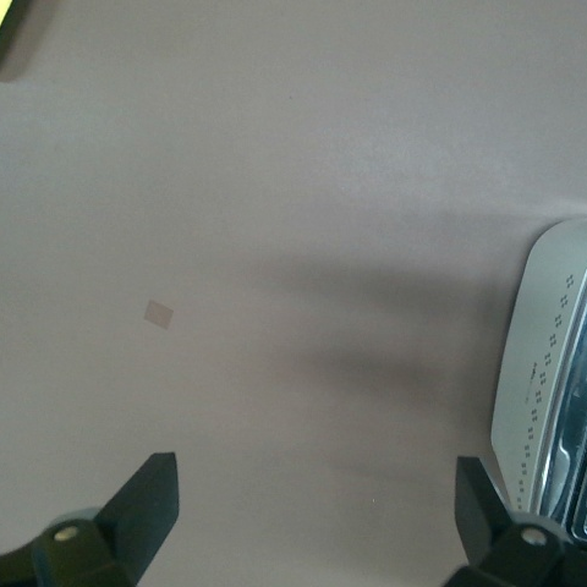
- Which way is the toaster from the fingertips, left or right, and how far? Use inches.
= 5.7 to the right
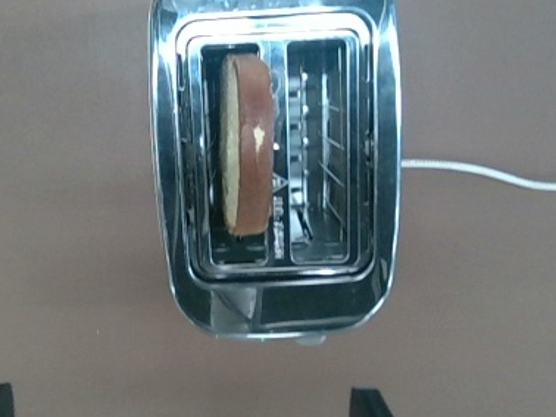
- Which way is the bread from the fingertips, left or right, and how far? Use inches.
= 0.9 to the right
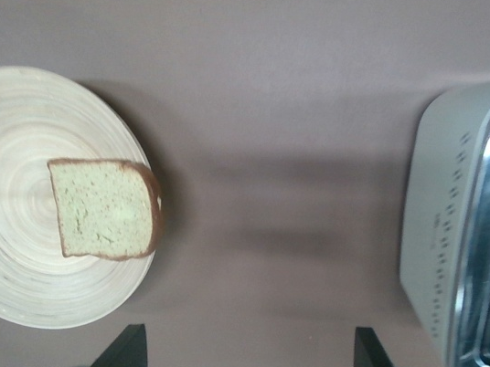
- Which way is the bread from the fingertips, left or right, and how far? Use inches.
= 7.4 to the left
